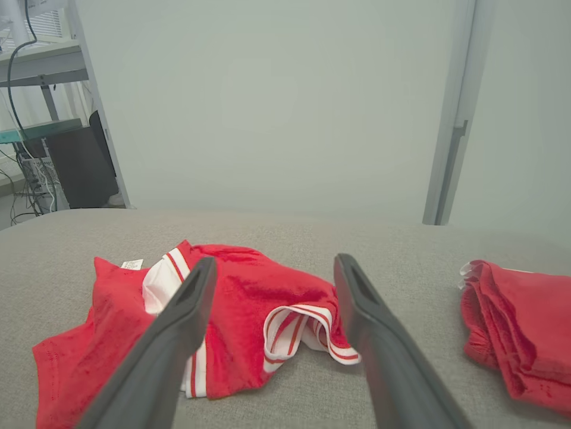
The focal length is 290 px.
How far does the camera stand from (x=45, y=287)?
1.153 feet

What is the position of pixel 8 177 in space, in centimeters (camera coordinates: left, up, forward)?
(220.9, 29.9, 219.3)

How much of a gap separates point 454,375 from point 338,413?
0.342 feet

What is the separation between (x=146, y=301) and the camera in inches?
10.15

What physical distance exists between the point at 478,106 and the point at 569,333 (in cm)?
61.5

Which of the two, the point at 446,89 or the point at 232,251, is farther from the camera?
the point at 446,89

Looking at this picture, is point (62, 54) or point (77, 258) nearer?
point (77, 258)

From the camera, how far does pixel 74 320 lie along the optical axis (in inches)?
11.73

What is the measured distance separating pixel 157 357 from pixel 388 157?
797 mm

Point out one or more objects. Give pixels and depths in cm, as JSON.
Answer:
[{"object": "desk", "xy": [3, 63], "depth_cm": 91.6}, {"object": "computer tower", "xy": [74, 164], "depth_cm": 156.7}]

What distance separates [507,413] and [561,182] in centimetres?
73.6

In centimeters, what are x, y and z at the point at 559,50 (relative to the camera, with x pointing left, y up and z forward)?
(-56.1, 33.7, 62.4)

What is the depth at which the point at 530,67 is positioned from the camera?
647mm

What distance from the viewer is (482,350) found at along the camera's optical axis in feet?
0.77

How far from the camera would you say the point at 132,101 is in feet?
2.92

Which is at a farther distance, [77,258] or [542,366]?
[77,258]

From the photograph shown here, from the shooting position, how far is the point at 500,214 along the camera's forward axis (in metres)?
0.77

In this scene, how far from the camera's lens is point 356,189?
32.82 inches
